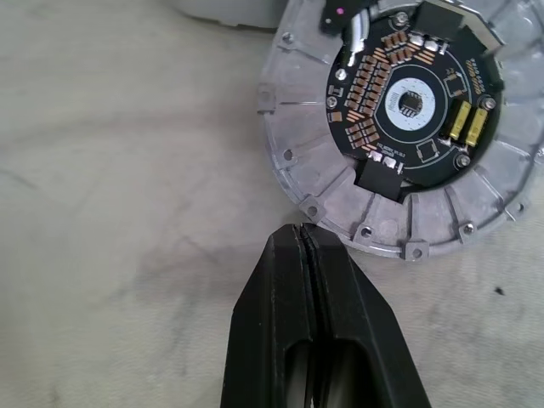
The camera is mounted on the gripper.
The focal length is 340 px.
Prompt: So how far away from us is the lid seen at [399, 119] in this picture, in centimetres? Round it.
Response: 10

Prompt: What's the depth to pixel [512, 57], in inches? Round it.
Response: 4

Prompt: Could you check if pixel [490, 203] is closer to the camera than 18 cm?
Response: Yes

